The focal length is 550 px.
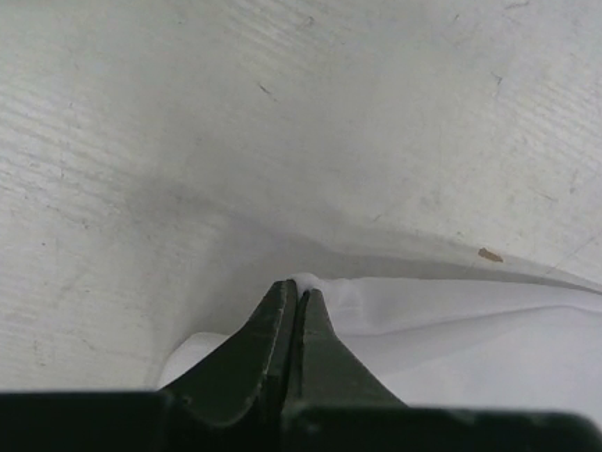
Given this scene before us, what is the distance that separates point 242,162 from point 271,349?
0.10 meters

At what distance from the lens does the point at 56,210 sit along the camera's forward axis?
17.8 cm

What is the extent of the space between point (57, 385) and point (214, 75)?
0.424 ft

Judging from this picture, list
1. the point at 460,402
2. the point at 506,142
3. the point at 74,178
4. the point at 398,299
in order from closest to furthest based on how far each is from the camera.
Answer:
the point at 74,178 < the point at 506,142 < the point at 398,299 < the point at 460,402

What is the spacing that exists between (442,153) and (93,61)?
0.387 ft

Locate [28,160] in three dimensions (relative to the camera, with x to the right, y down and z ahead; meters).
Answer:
(-0.084, -0.020, 0.170)

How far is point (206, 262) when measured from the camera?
0.20m

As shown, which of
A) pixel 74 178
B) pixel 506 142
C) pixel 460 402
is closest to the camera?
pixel 74 178

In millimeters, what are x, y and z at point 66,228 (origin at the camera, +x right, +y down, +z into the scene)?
(-77, 1, 181)

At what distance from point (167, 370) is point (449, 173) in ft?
0.43

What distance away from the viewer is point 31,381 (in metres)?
0.20

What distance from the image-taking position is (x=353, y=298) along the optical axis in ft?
0.70

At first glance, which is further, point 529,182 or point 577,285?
point 577,285

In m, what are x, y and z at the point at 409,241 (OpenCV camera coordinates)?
(0.041, 0.006, 0.206)

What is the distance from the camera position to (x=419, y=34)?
0.17 meters

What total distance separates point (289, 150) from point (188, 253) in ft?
0.17

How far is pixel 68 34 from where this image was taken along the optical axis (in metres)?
0.16

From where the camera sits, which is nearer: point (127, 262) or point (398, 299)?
point (127, 262)

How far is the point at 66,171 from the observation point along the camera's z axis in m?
0.17

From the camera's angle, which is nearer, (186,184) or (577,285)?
(186,184)

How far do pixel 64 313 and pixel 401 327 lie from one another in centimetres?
12.9

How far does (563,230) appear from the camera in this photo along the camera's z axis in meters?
0.22

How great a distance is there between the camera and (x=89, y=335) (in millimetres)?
199
